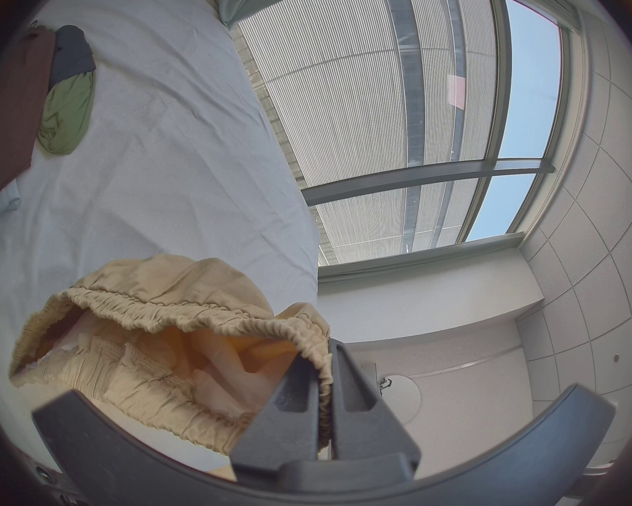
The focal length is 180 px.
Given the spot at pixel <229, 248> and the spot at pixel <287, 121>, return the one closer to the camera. the spot at pixel <229, 248>
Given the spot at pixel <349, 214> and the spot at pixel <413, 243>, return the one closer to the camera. the spot at pixel <349, 214>
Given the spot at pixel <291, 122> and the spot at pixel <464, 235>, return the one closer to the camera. the spot at pixel <291, 122>
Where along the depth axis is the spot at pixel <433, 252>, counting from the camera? 5.9 ft
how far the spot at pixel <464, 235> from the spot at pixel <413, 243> 2.1 ft
